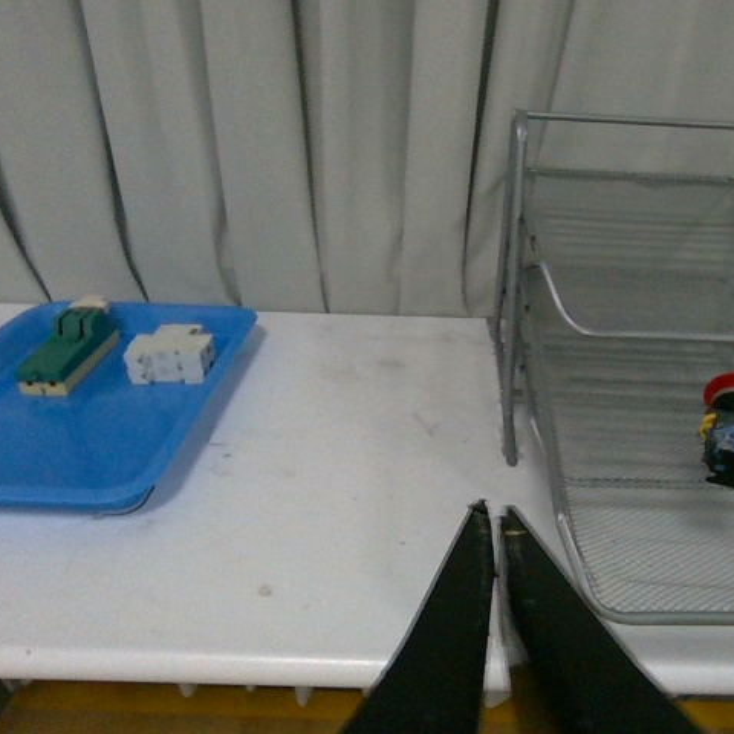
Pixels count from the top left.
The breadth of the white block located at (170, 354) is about 8.4 cm.
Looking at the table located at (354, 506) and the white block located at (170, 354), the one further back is the white block.
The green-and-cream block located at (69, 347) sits 60.8 cm from the camera.
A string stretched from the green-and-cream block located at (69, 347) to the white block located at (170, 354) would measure 11.6 cm.
